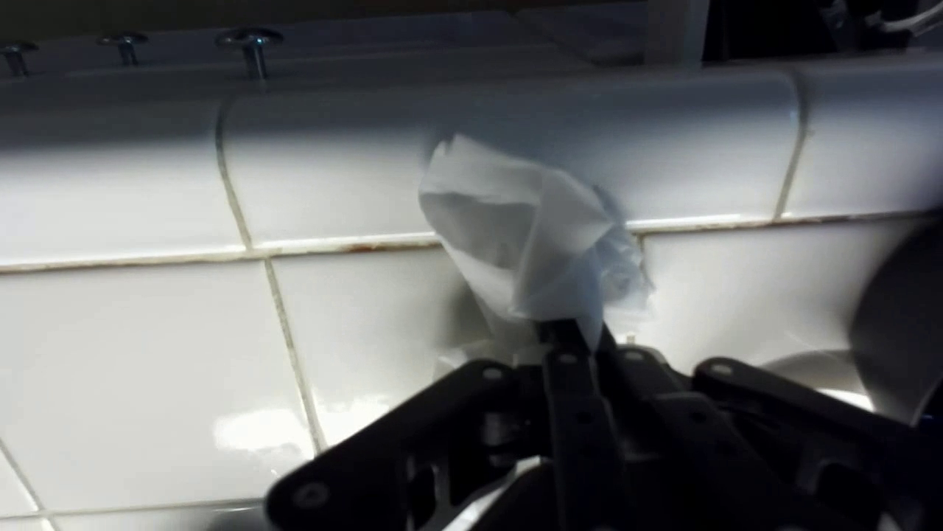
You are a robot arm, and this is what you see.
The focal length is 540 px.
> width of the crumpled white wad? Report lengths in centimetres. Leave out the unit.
4.6
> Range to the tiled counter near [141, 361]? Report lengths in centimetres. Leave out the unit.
17.6
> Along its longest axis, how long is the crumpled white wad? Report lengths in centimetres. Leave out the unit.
7.0
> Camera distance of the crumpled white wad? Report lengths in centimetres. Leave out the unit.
14.7
